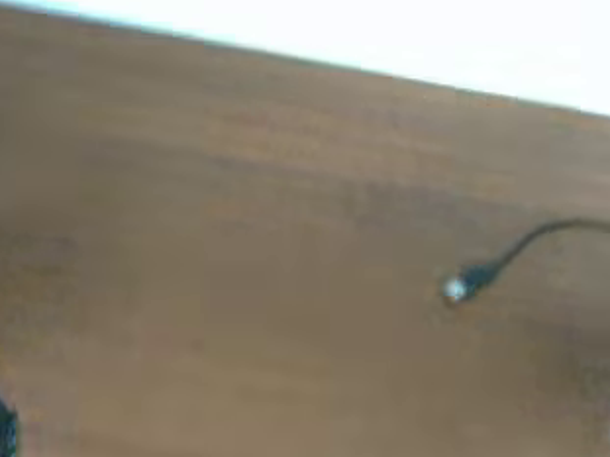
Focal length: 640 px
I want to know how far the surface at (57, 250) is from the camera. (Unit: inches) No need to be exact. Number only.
17
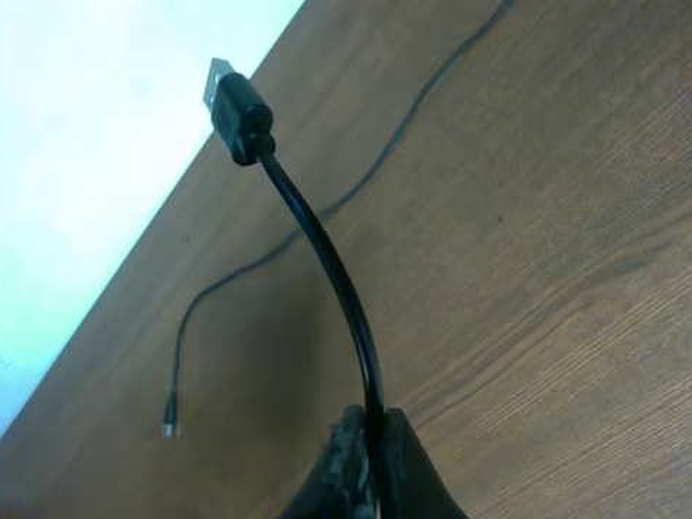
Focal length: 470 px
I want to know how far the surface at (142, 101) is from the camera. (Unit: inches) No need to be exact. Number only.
20
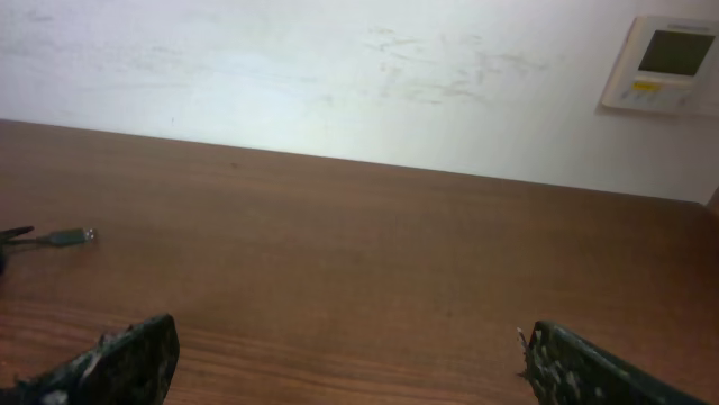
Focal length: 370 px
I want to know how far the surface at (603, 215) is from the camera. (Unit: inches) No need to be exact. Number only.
21
